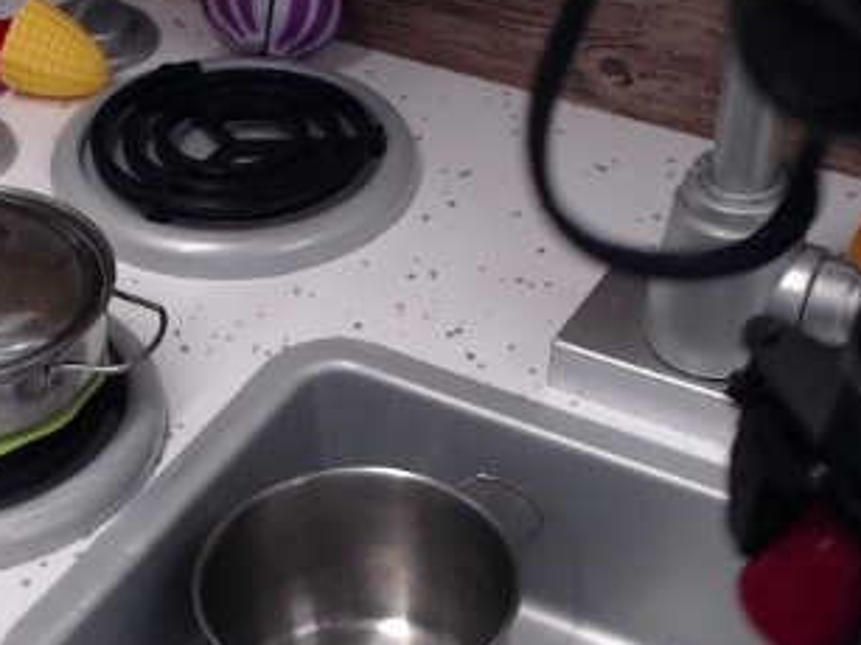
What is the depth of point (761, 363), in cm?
42.4
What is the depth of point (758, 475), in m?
0.44
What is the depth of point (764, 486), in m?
0.44
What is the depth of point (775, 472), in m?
0.44
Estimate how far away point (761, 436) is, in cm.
42.9
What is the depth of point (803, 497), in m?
0.46
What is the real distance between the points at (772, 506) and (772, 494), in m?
0.007
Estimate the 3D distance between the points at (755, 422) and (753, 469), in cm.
1.4
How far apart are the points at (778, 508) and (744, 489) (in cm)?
1.9
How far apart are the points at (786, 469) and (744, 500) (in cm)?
1.5
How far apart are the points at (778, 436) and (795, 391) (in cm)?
1.7
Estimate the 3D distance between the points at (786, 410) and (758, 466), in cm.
1.6
